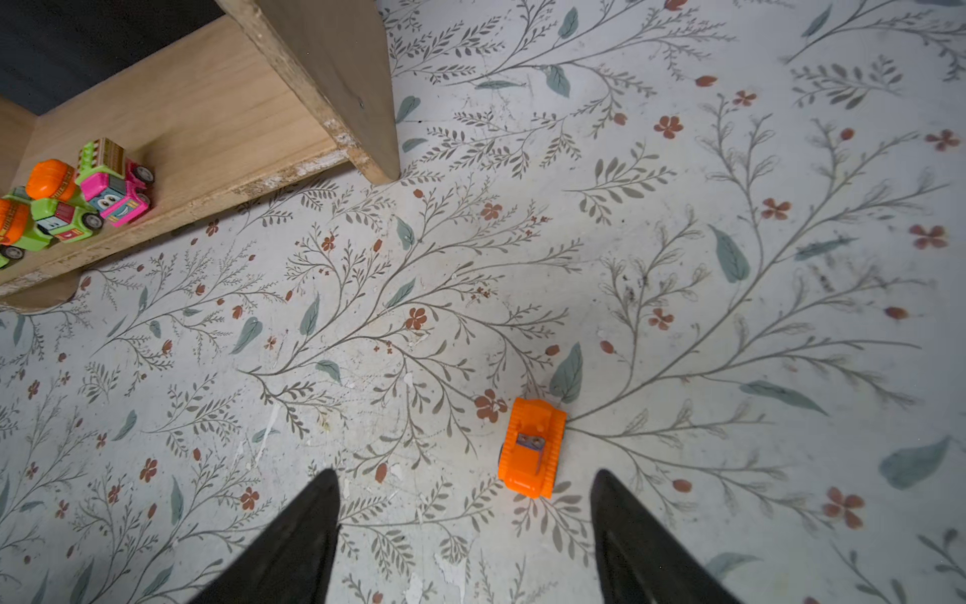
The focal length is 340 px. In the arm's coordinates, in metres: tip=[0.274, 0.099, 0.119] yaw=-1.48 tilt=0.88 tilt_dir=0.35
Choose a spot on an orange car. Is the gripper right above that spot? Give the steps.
Orange car: pixel (535, 431)
Spot straight below the gripper: (512, 462)
Error right in the picture: about 0.012 m
Error up in the picture: about 0.014 m
Picture right, in the arm's axes = (cos(yaw), sin(yaw)) = (cos(-1.48), sin(-1.48)) = (0.091, -0.996)
Picture up, in the arm's axes = (-sin(yaw), cos(yaw)) = (0.996, 0.091)
Move = error right * picture right + error up * picture up = 0.012 * (0.091, -0.996) + 0.014 * (0.996, 0.091) = (0.015, -0.011) m
Target = tip + move = (0.274, 0.099) + (0.015, -0.011) = (0.289, 0.088) m
Distance to move = sqrt(0.015^2 + (-0.011)^2) = 0.019 m
Lined up (within 0.02 m)? 0.019 < 0.02, so yes
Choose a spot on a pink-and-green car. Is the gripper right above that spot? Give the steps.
Pink-and-green car: pixel (112, 179)
Spot straight below the gripper: (512, 462)
Error right in the picture: about -0.257 m
Error up in the picture: about 0.170 m
Picture right, in the arm's axes = (cos(yaw), sin(yaw)) = (cos(-1.48), sin(-1.48)) = (0.091, -0.996)
Picture up, in the arm's axes = (-sin(yaw), cos(yaw)) = (0.996, 0.091)
Move = error right * picture right + error up * picture up = -0.257 * (0.091, -0.996) + 0.170 * (0.996, 0.091) = (0.146, 0.271) m
Target = tip + move = (0.274, 0.099) + (0.146, 0.271) = (0.420, 0.370) m
Distance to move = sqrt(0.146^2 + 0.271^2) = 0.308 m
Lined up (within 0.02 m)? 0.308 >= 0.02, so no
